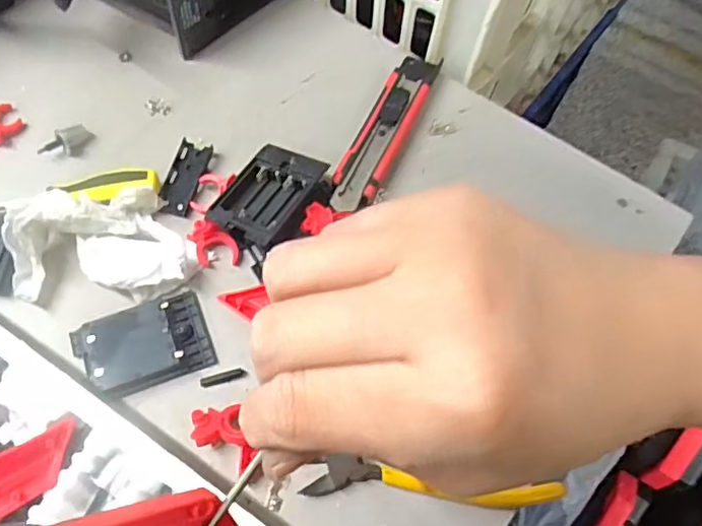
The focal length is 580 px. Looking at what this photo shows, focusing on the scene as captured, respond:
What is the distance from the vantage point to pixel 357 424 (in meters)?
0.132

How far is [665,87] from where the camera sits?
1339 millimetres

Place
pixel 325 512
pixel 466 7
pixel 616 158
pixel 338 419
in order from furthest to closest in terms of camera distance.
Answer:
pixel 616 158, pixel 466 7, pixel 325 512, pixel 338 419

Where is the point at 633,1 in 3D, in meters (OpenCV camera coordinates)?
(0.830, -0.772, 1.786)

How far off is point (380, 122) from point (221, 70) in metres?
0.144

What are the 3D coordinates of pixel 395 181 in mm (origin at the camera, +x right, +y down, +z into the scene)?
(33, -62, 446)

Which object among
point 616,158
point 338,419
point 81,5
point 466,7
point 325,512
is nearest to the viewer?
point 338,419

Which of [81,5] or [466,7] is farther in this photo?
[81,5]

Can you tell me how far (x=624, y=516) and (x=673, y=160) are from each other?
1.680ft

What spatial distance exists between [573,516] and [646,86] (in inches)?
46.80

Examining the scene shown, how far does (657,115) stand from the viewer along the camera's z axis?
1.345 m

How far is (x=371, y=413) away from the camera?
131 mm

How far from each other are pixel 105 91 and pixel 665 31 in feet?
5.339

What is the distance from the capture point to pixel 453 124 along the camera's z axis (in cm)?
47.0

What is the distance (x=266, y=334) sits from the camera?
145 mm

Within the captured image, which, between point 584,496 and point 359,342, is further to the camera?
point 584,496

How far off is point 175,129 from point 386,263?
0.362m

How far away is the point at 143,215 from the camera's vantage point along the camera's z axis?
40.9cm

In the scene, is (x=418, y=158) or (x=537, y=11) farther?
(x=537, y=11)

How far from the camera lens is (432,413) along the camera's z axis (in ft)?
0.413

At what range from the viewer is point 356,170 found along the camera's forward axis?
0.433 metres

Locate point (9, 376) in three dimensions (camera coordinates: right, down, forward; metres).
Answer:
(-0.200, 0.066, 0.329)

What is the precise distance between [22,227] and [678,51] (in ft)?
5.405
